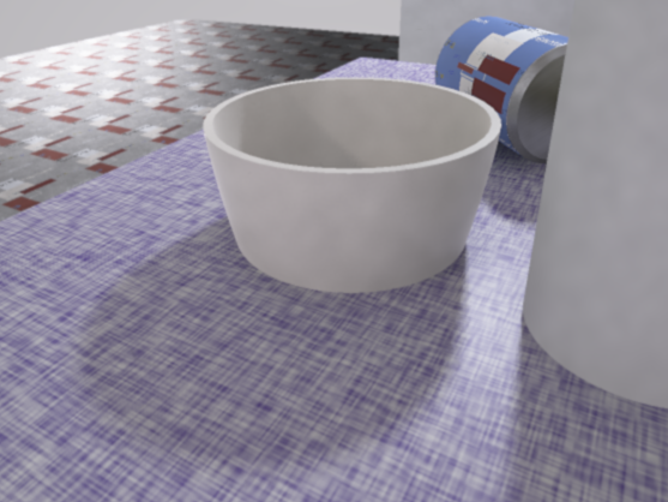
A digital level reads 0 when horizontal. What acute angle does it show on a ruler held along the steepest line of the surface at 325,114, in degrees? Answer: Roughly 82 degrees.
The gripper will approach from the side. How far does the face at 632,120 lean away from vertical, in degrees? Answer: Roughly 1 degree.
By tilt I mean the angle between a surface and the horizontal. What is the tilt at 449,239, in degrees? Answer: Roughly 79 degrees.
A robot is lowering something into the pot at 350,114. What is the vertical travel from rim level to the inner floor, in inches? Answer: Roughly 2 inches.
